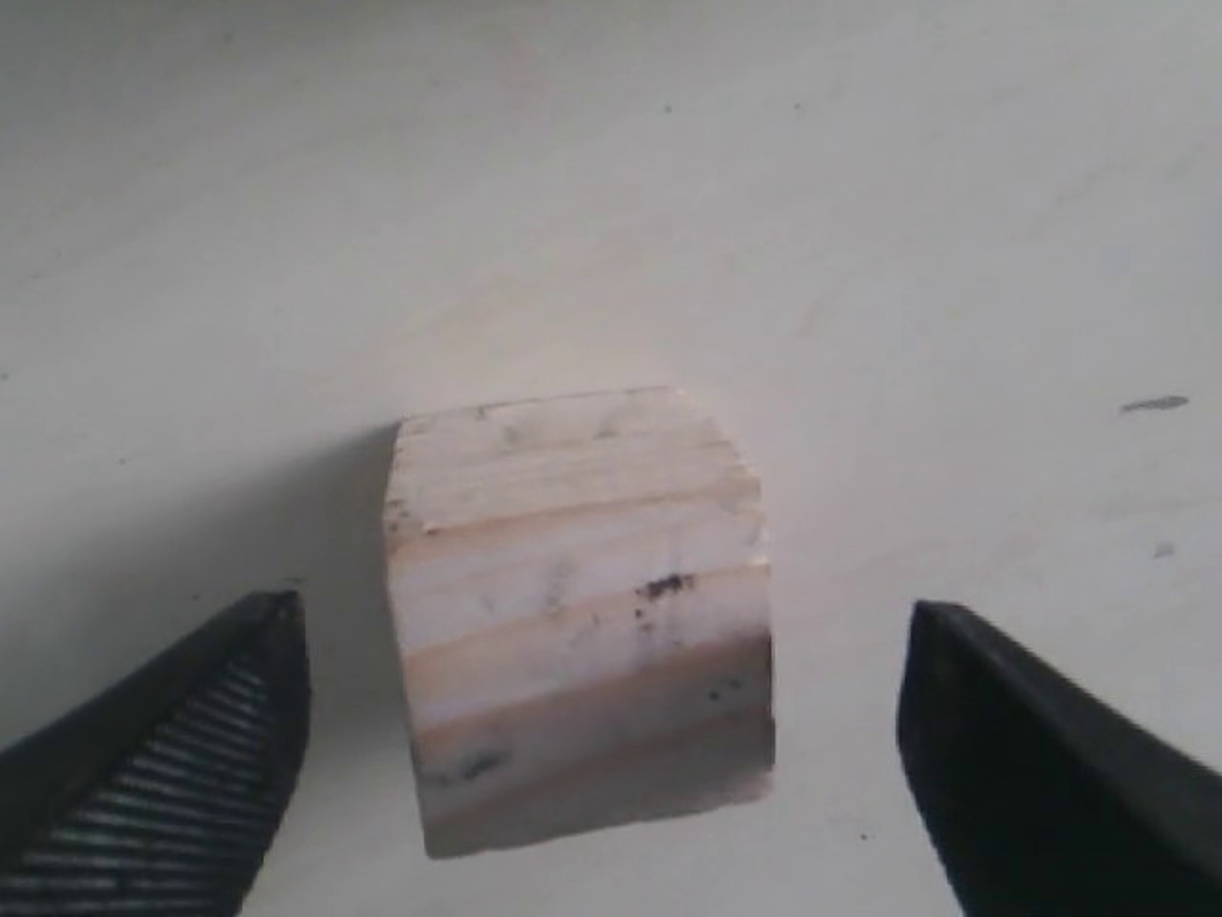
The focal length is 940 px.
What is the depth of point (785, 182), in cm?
15.8
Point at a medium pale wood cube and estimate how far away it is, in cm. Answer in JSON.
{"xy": [579, 564], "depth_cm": 11.8}
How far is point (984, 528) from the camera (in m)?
0.183
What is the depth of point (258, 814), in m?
0.105
